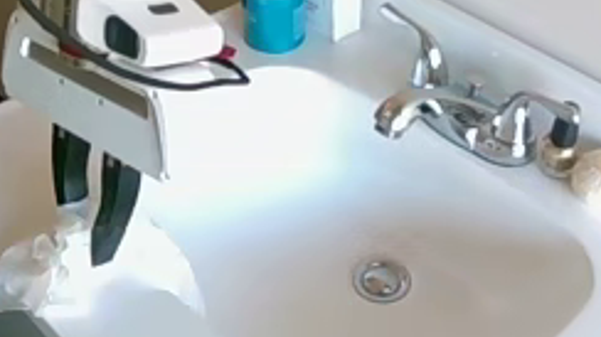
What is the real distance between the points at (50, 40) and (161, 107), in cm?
13.1
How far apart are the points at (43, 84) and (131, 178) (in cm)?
9.7
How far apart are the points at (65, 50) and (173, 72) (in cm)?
8.9
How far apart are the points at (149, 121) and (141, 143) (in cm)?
1.8
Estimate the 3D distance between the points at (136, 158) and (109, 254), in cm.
10.3
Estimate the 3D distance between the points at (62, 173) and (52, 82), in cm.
7.1
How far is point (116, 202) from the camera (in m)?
0.680
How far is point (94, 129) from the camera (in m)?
0.665
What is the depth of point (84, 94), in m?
0.667
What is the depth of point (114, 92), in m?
0.649
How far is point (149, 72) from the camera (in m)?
0.606
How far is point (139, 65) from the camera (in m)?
0.611
